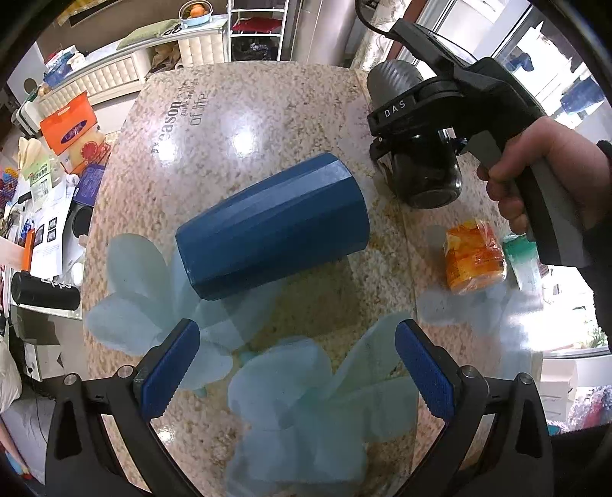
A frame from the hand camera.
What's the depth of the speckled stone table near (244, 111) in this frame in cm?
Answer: 22.7 centimetres
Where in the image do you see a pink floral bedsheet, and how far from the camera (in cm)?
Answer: not visible
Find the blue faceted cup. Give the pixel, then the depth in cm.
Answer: (274, 226), 13.2 centimetres
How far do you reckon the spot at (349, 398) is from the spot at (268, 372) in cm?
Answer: 7.3 centimetres
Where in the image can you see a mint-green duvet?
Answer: not in the image
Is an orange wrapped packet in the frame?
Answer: yes
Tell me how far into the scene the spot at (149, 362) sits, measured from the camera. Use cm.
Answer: 6.9 centimetres
